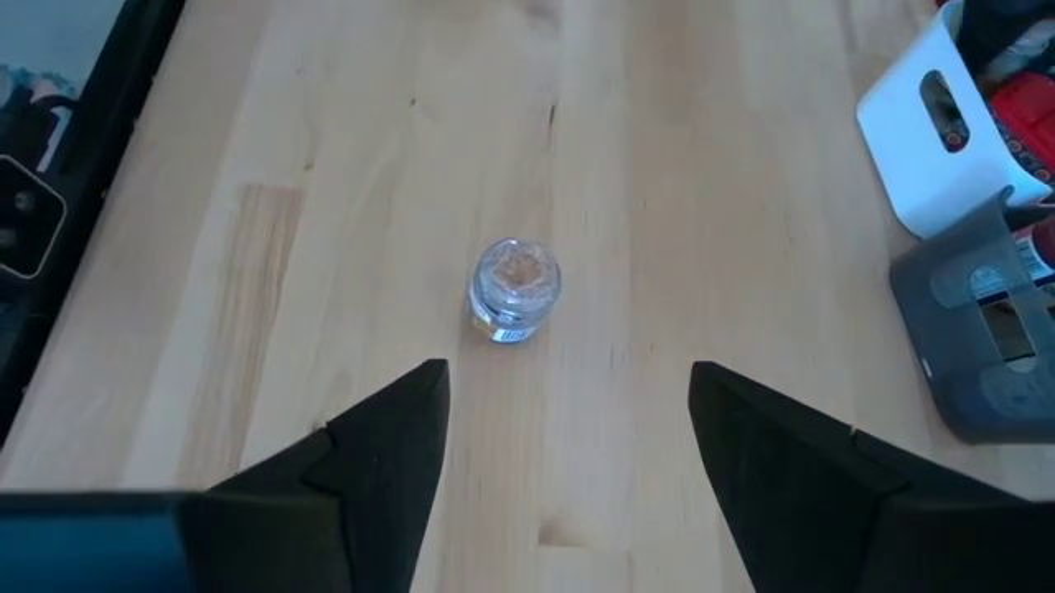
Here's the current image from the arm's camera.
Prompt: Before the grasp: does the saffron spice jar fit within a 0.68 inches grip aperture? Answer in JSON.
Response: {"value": false}

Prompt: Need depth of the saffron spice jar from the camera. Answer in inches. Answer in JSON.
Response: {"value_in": 9.4}

